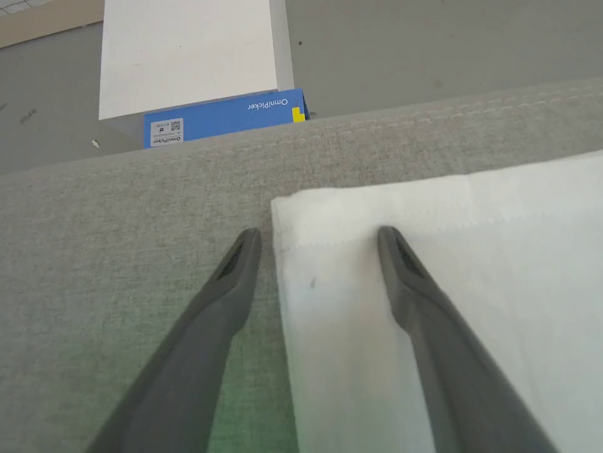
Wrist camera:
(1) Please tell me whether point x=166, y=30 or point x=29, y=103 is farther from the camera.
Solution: point x=29, y=103
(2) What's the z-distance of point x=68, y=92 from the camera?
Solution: 22.3 inches
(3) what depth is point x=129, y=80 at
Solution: 14.6 inches
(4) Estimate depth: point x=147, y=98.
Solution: 14.4 inches
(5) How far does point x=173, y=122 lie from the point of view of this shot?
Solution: 14.2 inches
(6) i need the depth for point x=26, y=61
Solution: 23.3 inches
